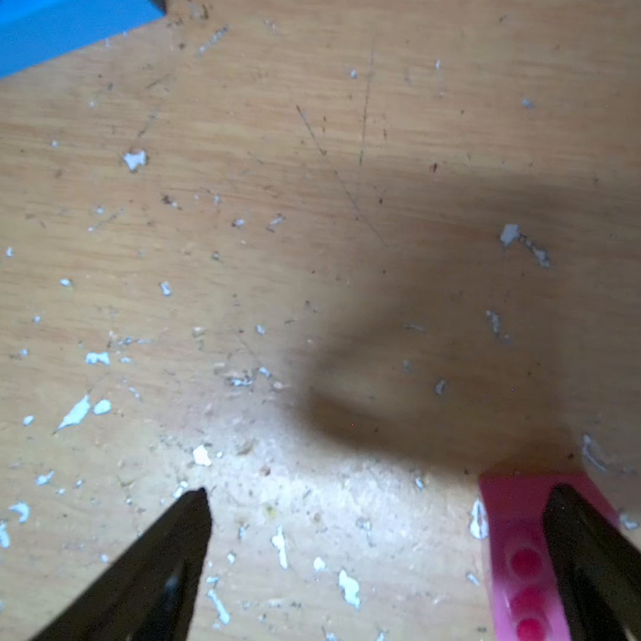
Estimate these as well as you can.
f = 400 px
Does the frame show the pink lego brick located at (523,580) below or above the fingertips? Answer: below
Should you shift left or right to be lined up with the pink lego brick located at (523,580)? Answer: right
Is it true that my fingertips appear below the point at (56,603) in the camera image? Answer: no
